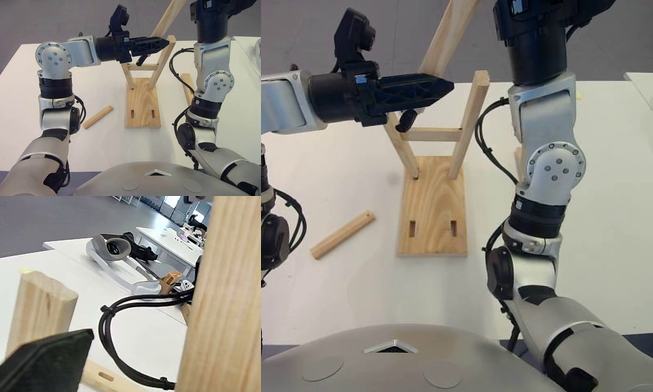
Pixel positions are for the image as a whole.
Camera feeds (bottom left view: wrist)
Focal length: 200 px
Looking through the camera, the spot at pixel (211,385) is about 0.061 meters away.
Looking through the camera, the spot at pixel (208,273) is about 0.069 meters away.
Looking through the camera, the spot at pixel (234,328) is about 0.061 meters away.
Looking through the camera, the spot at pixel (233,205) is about 0.069 meters away.
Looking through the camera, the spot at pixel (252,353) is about 0.057 meters away.
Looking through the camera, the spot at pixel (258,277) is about 0.062 meters away.
